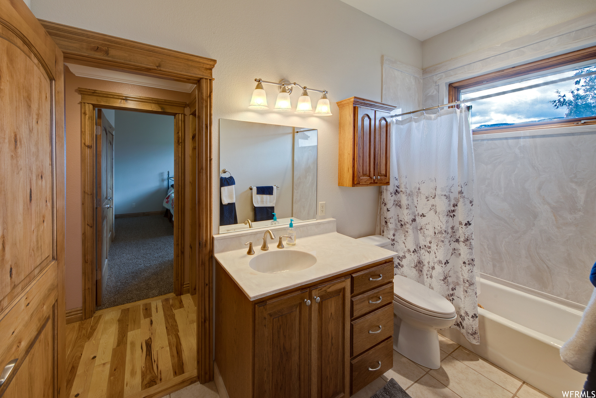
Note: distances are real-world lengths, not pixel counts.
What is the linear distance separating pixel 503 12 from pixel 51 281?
3.65 meters

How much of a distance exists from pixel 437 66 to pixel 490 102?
672mm

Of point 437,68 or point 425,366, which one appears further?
point 437,68

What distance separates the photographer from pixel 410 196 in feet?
7.88

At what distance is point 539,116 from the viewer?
2.11 meters

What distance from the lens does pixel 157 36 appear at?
147 cm

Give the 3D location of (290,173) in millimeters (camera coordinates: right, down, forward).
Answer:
(-61, -202, 2021)

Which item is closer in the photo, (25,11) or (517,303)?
(25,11)

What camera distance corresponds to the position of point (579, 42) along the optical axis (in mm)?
1880

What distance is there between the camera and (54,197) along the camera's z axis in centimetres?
116

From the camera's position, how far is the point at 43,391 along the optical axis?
1.05m

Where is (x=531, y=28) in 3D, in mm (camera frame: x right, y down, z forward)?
(1899, -1384, 2092)

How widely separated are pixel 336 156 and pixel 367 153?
0.26 m

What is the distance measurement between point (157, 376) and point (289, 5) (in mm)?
2787

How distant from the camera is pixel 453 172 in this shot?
6.78 feet

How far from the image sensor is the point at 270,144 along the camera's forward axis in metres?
1.90

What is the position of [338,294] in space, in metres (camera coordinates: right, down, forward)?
(0.23, 0.53, 1.44)

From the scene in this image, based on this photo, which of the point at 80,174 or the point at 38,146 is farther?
the point at 80,174

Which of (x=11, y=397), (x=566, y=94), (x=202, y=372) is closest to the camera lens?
(x=11, y=397)

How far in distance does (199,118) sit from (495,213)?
8.44ft

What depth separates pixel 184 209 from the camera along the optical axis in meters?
2.73

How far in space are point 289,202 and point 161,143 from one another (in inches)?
233

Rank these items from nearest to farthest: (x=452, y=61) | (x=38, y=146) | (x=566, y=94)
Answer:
(x=38, y=146) → (x=566, y=94) → (x=452, y=61)
